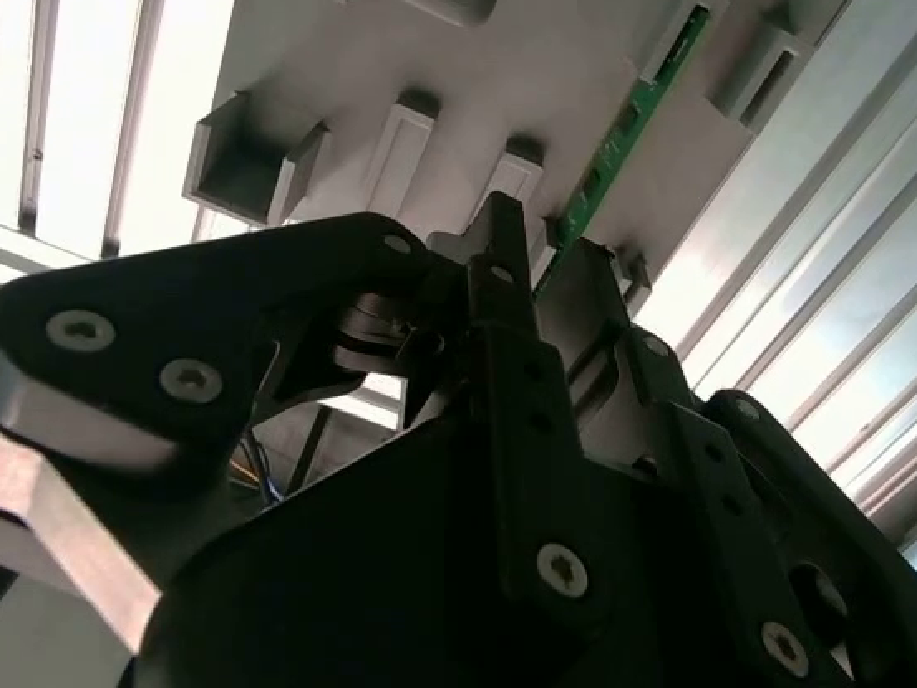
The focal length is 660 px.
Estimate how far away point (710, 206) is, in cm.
29.1
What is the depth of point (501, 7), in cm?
24.6
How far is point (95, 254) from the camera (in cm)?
32.2
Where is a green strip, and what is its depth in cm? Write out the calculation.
Position in the image: (647, 95)
Edge pixels: (557, 244), (700, 6)
Size in the image = √((700 − 557)² + (244 − 6)²) = 278 px
Actual size ≈ 10.6 cm
Distance from the camera = focal length × actual size ÷ size in the image = 660 × 10.6 ÷ 278 = 25.2 cm
